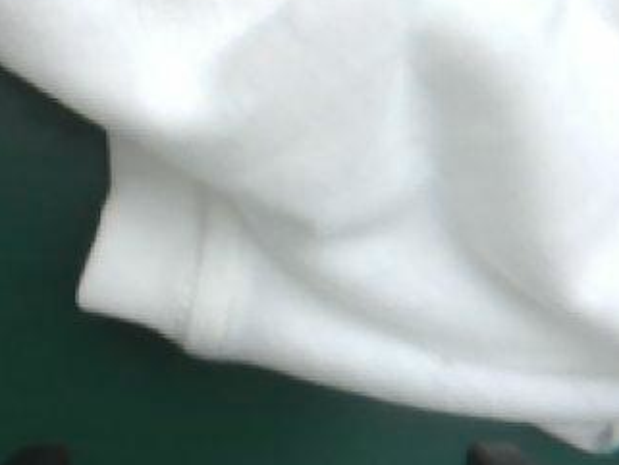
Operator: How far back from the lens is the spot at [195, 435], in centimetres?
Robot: 16.7
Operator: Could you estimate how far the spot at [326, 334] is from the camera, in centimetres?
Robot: 16.4
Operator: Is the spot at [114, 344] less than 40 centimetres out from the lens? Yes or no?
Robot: yes
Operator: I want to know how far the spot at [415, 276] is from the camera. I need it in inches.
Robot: 6.3
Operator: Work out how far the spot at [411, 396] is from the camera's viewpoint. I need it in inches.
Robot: 6.5
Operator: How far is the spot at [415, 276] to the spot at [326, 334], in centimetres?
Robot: 1.8
